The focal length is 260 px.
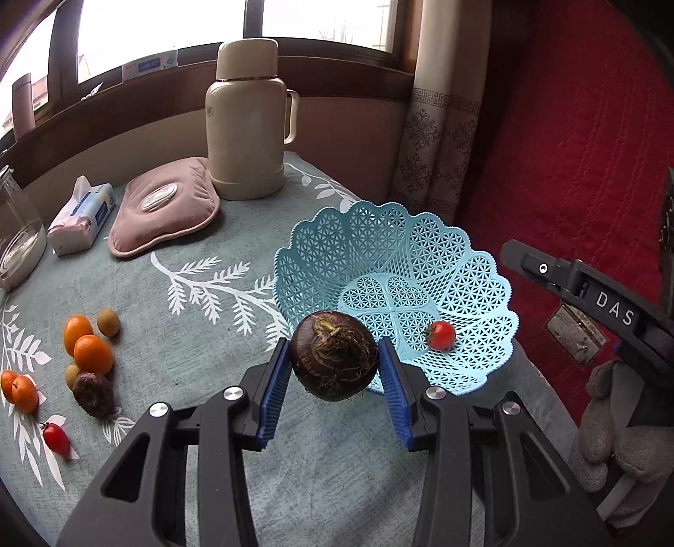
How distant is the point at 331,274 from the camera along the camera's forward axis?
25.9 cm

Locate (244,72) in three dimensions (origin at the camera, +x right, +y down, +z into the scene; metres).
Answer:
(-0.118, -0.270, 0.245)

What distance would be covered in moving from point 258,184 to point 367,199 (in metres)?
0.650

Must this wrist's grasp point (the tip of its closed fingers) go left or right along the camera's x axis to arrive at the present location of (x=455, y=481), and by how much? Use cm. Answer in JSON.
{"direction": "right", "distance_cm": 2.8}

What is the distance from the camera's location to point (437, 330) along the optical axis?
0.210 metres

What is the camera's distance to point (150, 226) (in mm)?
259

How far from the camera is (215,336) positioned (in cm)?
20.6

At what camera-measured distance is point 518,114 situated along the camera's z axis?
0.598 metres

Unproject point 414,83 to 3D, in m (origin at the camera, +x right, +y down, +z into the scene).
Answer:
(0.268, -0.653, 0.656)

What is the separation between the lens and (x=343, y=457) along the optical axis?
151mm

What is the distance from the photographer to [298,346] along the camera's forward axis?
4.35 inches

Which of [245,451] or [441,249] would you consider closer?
[245,451]

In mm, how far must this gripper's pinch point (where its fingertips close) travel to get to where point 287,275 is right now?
93

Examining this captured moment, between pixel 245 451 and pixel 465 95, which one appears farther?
pixel 465 95

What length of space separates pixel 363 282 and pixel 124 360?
253mm

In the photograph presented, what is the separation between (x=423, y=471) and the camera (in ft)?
0.461

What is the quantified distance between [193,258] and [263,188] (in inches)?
6.43

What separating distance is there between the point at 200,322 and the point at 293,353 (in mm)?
146

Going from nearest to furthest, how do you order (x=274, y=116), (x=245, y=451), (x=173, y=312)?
(x=245, y=451) → (x=173, y=312) → (x=274, y=116)

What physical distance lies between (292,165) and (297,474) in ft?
1.580

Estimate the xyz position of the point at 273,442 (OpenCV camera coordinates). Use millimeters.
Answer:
(-43, 116, 154)

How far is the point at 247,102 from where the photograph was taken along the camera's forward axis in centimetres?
26.9

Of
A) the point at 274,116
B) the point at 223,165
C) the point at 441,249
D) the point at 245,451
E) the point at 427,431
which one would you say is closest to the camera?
the point at 427,431

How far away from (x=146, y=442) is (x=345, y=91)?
0.799 meters

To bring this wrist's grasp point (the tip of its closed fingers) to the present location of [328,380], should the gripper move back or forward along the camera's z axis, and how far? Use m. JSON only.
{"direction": "back", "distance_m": 0.027}

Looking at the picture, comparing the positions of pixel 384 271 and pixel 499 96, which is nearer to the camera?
pixel 384 271

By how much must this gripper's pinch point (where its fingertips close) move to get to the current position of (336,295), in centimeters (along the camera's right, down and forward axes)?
(0.3, -1.8, 12.2)
